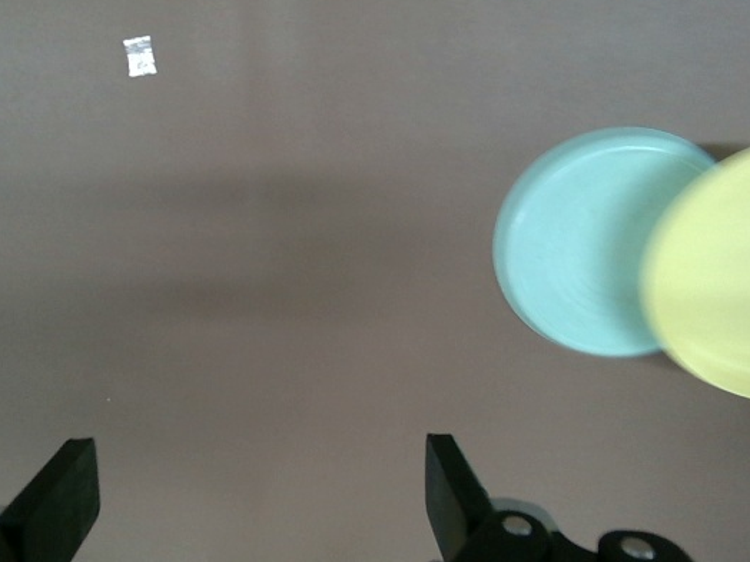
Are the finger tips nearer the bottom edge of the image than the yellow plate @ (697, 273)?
Yes

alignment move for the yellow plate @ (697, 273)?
Right 30.1 centimetres, up 1.4 centimetres

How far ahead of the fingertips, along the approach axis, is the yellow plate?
24.0 centimetres

